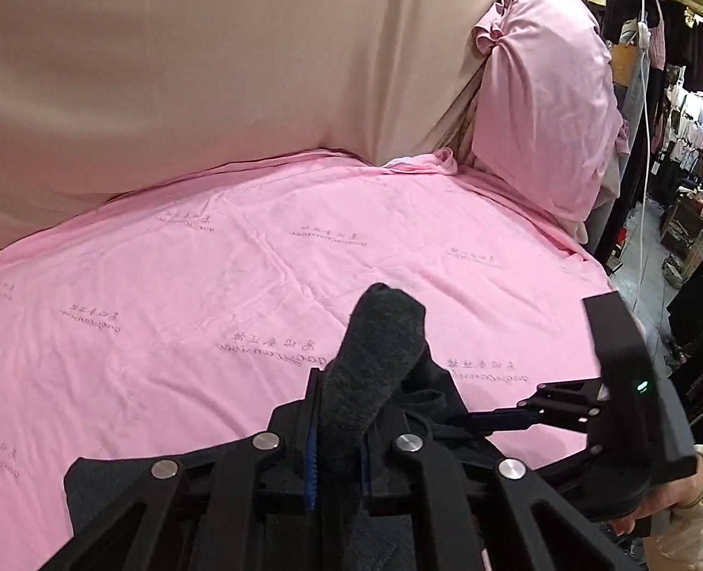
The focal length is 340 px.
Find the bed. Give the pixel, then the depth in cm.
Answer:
[178,290], 36.2 cm

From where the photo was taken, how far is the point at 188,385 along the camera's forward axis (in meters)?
0.276

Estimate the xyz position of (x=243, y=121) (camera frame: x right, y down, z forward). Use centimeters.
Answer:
(-16.1, -24.7, 44.1)

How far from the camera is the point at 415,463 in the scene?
0.072 meters

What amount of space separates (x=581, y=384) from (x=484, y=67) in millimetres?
650

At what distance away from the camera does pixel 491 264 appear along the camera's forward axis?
18.92 inches

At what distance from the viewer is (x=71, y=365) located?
0.254m

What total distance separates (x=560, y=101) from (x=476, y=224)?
313mm

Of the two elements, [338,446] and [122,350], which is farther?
[122,350]

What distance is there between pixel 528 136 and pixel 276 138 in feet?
1.554

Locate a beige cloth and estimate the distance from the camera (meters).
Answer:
(189, 62), 0.312 meters

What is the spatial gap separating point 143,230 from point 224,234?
134 mm

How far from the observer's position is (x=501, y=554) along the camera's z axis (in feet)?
0.164

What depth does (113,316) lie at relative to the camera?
0.315 meters

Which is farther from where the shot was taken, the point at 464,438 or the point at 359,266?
the point at 359,266

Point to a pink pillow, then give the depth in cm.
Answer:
[547,100], 48.1 cm

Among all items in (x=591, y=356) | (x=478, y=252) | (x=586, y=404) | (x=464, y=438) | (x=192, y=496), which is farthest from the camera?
(x=478, y=252)

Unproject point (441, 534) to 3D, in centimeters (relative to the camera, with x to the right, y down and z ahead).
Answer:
(1.8, 4.8, 4.9)

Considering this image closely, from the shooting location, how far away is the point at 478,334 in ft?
1.226

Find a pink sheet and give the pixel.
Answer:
(243,285)

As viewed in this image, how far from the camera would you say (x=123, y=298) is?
1.102ft
